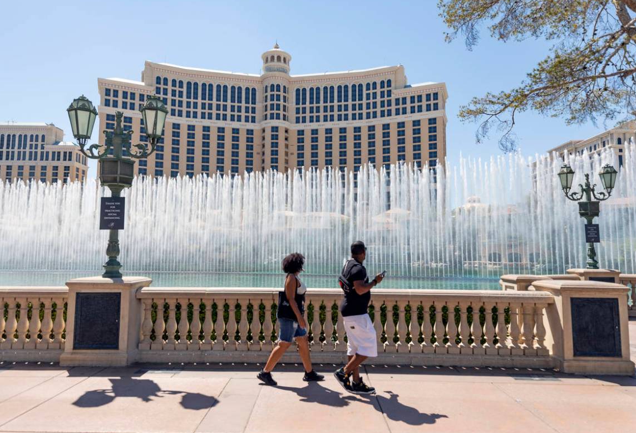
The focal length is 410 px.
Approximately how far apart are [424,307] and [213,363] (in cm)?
334

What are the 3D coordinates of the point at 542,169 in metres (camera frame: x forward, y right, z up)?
(26.17, 14.21, 2.99)

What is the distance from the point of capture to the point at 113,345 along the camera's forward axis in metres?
6.12

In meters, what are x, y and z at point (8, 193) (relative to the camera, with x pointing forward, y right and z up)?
(31.16, -23.35, 1.76)

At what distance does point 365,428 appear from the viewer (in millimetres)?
3935

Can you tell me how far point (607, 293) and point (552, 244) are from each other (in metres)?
24.7

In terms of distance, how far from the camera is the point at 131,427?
3.94 metres

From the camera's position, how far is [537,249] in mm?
28023

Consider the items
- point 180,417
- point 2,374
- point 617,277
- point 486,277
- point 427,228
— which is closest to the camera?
point 180,417

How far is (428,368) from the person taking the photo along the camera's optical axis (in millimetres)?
6096

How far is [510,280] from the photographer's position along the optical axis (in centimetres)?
1023

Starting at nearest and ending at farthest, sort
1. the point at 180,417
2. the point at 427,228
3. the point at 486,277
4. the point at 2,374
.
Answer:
the point at 180,417
the point at 2,374
the point at 486,277
the point at 427,228

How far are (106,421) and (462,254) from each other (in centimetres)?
2663

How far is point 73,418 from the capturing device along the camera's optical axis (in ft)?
13.6

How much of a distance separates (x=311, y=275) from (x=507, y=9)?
1674cm

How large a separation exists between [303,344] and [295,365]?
107cm

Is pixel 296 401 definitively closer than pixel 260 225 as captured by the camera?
Yes

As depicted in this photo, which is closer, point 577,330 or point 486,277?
point 577,330

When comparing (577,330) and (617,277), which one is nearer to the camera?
(577,330)

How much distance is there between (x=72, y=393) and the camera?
4.88 m

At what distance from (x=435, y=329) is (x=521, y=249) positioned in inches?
963

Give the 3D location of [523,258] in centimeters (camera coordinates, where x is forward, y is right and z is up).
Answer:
(2754, 1368, -279)

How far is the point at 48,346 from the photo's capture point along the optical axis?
6.37 meters
